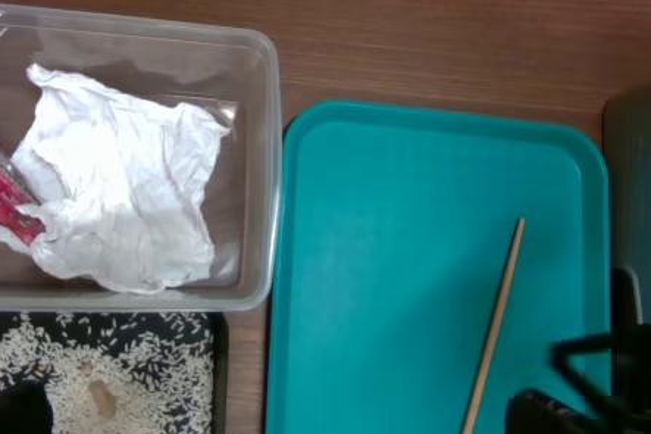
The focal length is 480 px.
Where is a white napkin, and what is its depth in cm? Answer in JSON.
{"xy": [113, 158], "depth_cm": 37.3}
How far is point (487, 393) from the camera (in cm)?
41.7
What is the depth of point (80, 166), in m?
0.366
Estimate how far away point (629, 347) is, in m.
0.250
